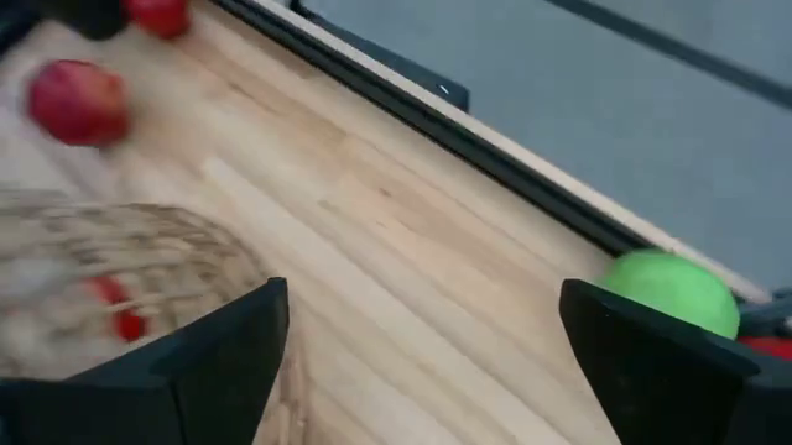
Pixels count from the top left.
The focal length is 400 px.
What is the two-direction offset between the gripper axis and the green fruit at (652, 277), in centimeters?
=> Right: 14.6 cm, down: 5.8 cm
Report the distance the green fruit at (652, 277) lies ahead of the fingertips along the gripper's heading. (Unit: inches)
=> 4.7 in
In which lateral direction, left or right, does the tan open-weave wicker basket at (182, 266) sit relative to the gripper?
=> Left
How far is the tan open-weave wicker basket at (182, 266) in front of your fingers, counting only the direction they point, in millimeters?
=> 218 mm
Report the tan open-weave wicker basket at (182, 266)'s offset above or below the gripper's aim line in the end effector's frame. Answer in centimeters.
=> Down: 10.0 cm
